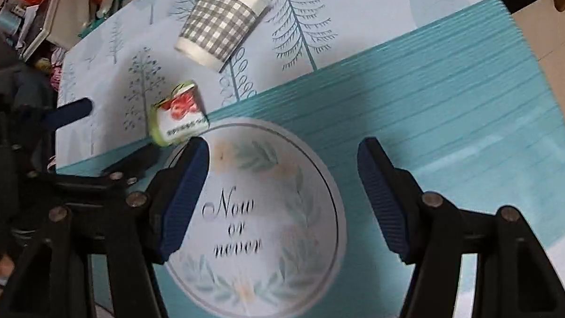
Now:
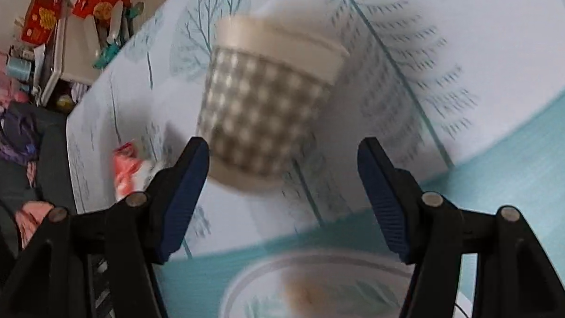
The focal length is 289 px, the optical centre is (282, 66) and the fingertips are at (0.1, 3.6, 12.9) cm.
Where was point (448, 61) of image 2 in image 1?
[324, 16]
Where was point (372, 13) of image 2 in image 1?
out of view
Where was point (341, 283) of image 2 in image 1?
[243, 143]
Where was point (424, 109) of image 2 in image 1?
[305, 38]
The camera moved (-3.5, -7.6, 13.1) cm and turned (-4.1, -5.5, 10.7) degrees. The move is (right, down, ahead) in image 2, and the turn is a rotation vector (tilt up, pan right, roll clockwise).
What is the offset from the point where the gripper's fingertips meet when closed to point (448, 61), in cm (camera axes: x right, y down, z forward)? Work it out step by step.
Match in image 1: (324, 16)
Lens distortion: too large to triangulate
Depth by eye ≈ 13.9 cm
Right of the camera ≈ 9.0 cm
Down from the camera ≈ -0.3 cm
From the fingertips = (right, down, depth) − fingertips = (9.0, -0.3, 13.9) − (0.1, 3.6, 12.9) = (8.9, -3.9, 1.0) cm
Between the fingers? no
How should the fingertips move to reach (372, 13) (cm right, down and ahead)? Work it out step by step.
Match in image 1: out of view, so can't triangulate
Depth by eye ≈ 16.8 cm
Right of the camera ≈ 5.5 cm
Down from the camera ≈ -3.2 cm
From the fingertips = (right, down, depth) − fingertips = (5.5, -3.2, 16.8) − (0.1, 3.6, 12.9) = (5.4, -6.8, 3.9) cm
Between the fingers? no
